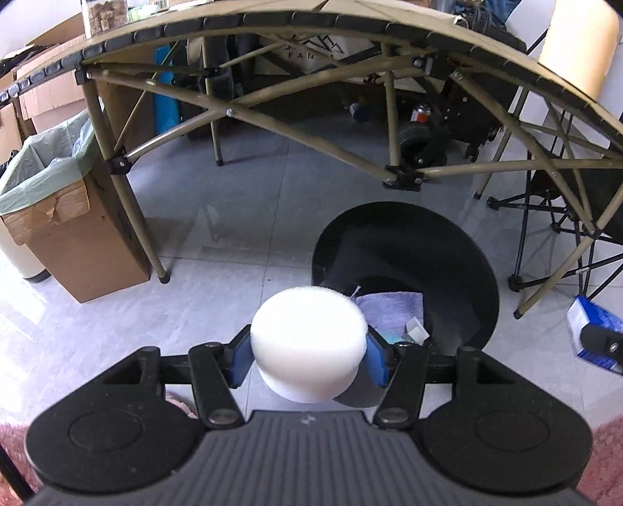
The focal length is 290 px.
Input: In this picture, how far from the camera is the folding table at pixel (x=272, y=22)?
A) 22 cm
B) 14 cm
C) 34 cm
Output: B)
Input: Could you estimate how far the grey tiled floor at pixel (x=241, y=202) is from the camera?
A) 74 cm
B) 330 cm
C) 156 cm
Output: A)
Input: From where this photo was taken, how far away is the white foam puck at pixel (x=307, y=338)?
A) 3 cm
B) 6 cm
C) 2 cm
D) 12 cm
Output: D)
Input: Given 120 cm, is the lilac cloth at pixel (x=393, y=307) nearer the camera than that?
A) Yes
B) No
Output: A)
